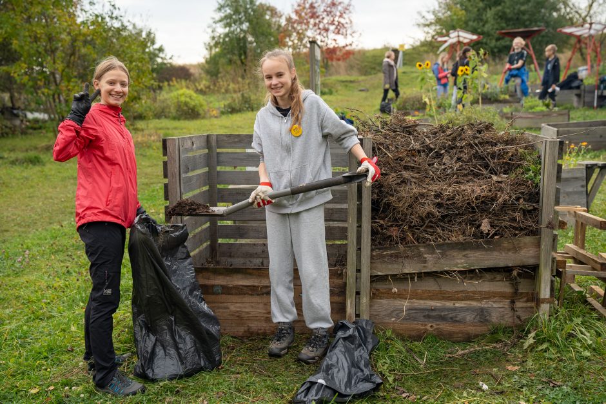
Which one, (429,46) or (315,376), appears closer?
(315,376)

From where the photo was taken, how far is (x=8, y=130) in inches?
688

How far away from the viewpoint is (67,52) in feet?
45.1

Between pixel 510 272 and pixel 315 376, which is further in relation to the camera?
pixel 510 272

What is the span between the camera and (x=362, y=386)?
3053mm

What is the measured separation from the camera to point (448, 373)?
3.28m

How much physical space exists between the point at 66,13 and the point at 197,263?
11541 mm

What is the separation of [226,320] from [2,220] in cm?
548

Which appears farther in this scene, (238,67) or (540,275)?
(238,67)

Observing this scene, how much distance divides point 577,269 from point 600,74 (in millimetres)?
17248

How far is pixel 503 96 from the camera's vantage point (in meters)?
13.9

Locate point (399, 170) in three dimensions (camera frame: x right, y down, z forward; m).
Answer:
(0.71, -0.23, 3.81)

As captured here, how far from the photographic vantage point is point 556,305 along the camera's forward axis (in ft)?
12.4

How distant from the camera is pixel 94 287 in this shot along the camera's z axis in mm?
3076

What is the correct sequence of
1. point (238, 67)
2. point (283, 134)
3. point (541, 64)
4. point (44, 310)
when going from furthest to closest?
point (541, 64)
point (238, 67)
point (44, 310)
point (283, 134)

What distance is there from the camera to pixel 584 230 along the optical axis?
13.8ft

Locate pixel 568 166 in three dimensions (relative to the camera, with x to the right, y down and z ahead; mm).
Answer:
(3307, -442, 6488)

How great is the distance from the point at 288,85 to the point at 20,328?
292 cm

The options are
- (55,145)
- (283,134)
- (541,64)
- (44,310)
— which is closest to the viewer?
(55,145)

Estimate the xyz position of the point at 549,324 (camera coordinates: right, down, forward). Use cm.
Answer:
(165, 82, 349)

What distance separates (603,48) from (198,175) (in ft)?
93.8

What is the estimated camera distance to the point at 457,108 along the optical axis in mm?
7742

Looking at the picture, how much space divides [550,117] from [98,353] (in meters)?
10.2
